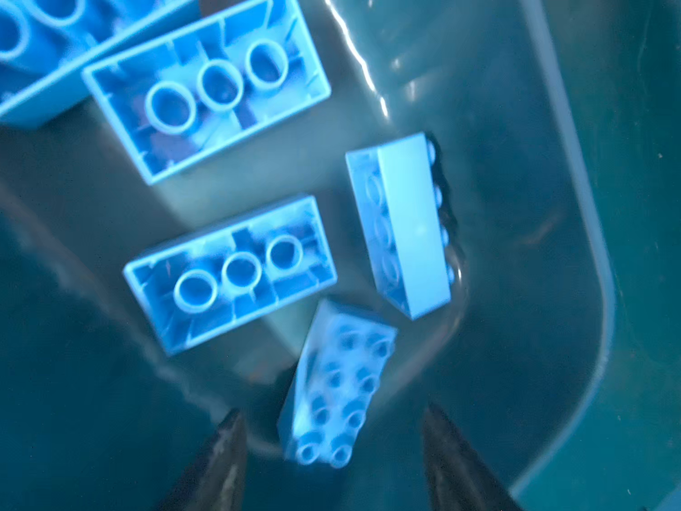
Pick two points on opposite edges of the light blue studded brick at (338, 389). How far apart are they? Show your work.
Real size ≈ 3.6 cm
Endpoints: (295, 374), (371, 401)
Size in pixels = sqrt((371 - 295)^2 + (401 - 374)^2) = 81 px
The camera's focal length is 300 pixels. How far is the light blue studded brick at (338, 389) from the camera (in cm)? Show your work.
Distance = focal length * real size / size in pixels = 300 * 3.6 / 81 = 13.3 cm
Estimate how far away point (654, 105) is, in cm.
18.7
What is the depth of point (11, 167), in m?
0.10
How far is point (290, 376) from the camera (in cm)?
14.6
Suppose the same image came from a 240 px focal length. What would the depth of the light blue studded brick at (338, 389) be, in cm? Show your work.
Distance = focal length * real size / size in pixels = 240 * 3.6 / 81 = 10.7 cm
